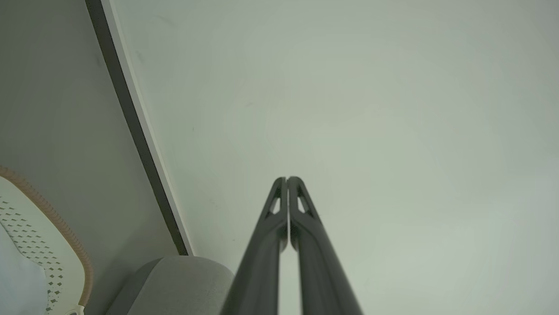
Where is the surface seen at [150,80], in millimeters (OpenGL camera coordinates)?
(-348, 209, -608)

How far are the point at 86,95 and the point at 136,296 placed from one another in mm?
527

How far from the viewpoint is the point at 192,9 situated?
525 millimetres

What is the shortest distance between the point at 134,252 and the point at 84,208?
238 millimetres

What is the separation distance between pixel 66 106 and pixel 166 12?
0.31 metres

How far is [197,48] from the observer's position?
1.846 feet

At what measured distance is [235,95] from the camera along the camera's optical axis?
2.016 feet

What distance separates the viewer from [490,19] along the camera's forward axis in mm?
494

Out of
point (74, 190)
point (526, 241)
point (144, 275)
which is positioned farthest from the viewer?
point (526, 241)

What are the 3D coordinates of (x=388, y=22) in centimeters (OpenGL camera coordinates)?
(25.1, 31.2, -51.4)

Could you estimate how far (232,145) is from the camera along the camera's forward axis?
2.253ft

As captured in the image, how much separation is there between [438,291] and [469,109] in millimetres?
872

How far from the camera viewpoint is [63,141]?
1.579 feet

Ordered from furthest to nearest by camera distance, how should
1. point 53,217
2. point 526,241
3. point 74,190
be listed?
point 526,241 > point 74,190 > point 53,217

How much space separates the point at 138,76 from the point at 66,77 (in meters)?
0.15

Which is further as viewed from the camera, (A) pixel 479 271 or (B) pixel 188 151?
(A) pixel 479 271

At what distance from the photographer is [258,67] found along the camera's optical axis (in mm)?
576

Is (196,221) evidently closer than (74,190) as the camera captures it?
No

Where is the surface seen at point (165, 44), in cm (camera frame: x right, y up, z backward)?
(-28.3, 28.3, -56.3)

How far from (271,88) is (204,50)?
0.624 ft

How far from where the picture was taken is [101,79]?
0.58m

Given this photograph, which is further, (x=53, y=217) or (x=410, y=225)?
(x=410, y=225)

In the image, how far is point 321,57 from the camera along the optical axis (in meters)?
0.56
